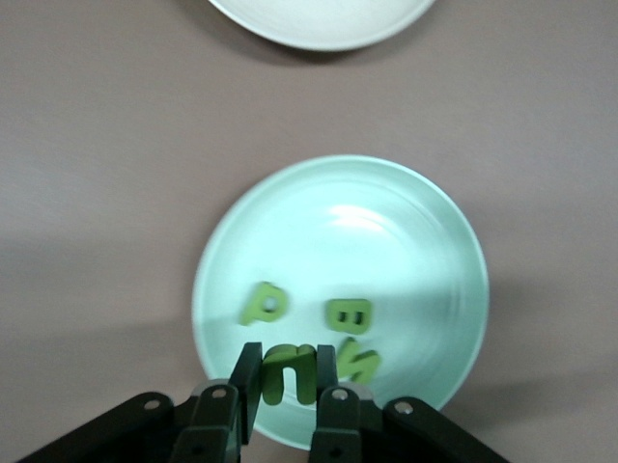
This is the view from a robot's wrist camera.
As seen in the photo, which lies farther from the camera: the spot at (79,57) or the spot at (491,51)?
the spot at (491,51)
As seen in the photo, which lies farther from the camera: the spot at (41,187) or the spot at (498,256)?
the spot at (498,256)
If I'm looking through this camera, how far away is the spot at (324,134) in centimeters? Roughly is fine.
approximately 26 cm
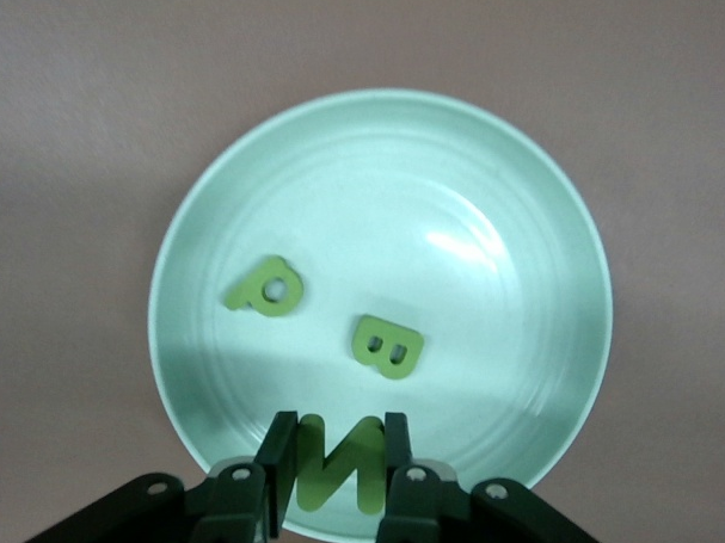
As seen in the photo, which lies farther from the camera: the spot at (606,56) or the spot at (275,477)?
the spot at (606,56)
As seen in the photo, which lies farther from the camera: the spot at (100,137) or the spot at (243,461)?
the spot at (100,137)
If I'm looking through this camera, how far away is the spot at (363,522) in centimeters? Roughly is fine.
approximately 21 cm
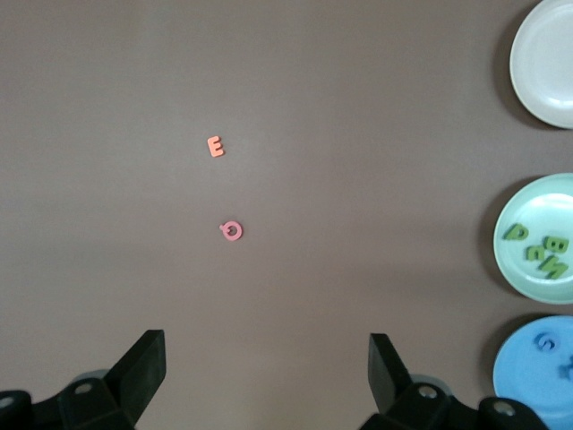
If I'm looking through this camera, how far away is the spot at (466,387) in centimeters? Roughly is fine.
approximately 58 cm
